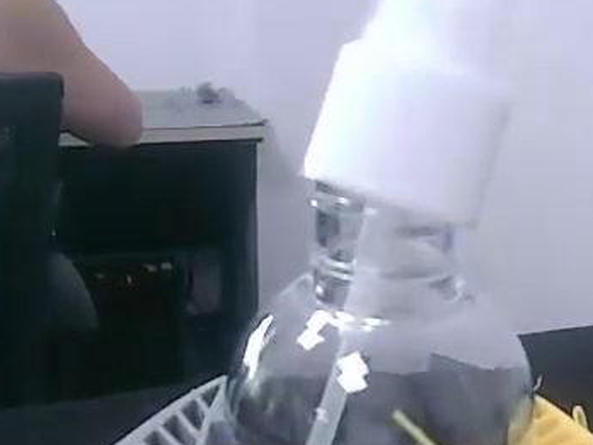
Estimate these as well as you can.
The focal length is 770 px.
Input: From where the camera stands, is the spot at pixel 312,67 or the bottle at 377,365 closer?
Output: That's the bottle at 377,365.
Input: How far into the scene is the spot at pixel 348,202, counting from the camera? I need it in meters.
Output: 0.102m.
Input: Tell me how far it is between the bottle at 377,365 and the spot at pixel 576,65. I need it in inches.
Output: Just about 42.8in.
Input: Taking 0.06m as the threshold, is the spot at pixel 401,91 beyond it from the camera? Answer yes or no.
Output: yes
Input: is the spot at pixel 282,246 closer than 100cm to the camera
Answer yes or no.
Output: no
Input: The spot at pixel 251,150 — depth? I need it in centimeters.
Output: Depth: 178.3cm.
